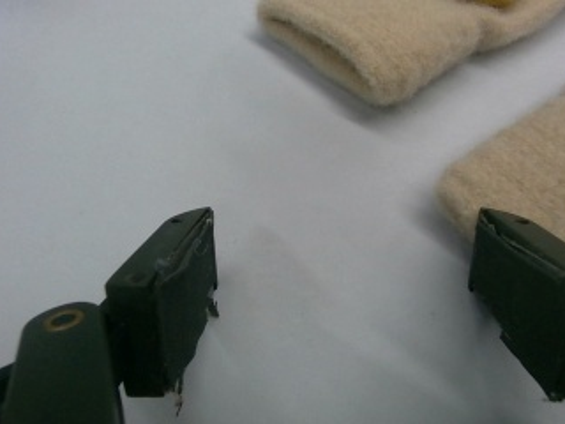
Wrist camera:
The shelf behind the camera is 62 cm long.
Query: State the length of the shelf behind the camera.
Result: The shelf is 62 cm long.
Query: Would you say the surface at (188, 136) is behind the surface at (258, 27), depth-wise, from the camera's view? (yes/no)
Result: no
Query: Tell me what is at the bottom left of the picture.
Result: It is one of the gripper's dark jaws.
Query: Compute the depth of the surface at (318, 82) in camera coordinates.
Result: 14.3 centimeters
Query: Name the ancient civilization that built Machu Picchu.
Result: The Inca
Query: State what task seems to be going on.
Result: Handling soft fabric items with a gripper
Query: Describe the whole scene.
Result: Two dark gripper jaws reach in from the lower left and right over a plain white surface. Soft beige fabric, apparently knitted, lies at the top and along the right side. A small patch of yellow shows at the top edge.
